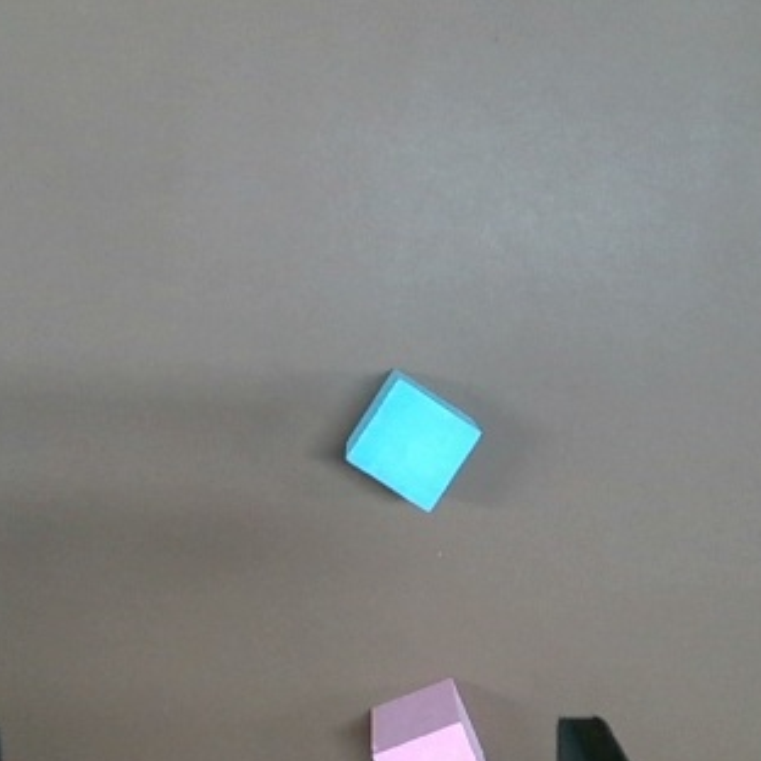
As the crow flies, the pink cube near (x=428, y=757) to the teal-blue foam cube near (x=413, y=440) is 19.9 cm.
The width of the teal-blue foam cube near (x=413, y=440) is 6.4 cm.
